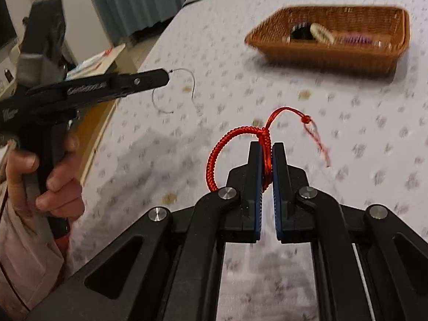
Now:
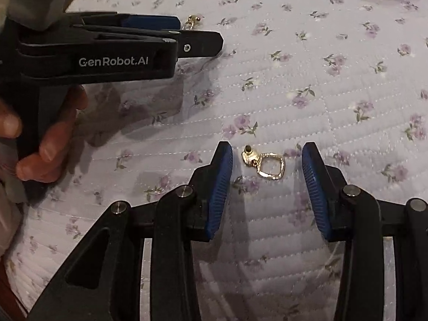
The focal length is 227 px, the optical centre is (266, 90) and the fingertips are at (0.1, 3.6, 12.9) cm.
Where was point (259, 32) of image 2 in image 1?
[306, 133]
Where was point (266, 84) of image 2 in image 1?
[317, 168]
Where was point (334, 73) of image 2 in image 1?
[359, 157]
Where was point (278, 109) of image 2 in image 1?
[327, 183]
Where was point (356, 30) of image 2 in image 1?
[371, 124]
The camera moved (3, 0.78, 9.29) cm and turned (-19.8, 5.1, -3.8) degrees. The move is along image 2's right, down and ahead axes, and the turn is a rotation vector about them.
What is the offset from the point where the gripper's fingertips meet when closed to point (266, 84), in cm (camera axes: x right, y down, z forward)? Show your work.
Match in image 1: (317, 168)
Lens distortion: too large to triangulate
Estimated depth ≈ 15.2 cm
Right of the camera = (x - centre x) · depth / focal length = (266 - 266) · 15.2 / 227 = 0.0 cm
Down from the camera = (y - centre y) · depth / focal length = (84 - 90) · 15.2 / 227 = -0.4 cm
From the fingertips = (right, down, depth) - fingertips = (0.0, -0.4, 15.2) - (0.1, 3.6, 12.9) = (-0.1, -4.0, 2.3) cm
Between the fingers? no
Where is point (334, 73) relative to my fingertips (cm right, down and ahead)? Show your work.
Match in image 1: (359, 157)
Lens distortion: too large to triangulate
Estimated depth ≈ 15.0 cm
Right of the camera ≈ 4.7 cm
Down from the camera ≈ -1.1 cm
From the fingertips = (right, down, depth) - fingertips = (4.7, -1.1, 15.0) - (0.1, 3.6, 12.9) = (4.6, -4.7, 2.1) cm
Between the fingers? no
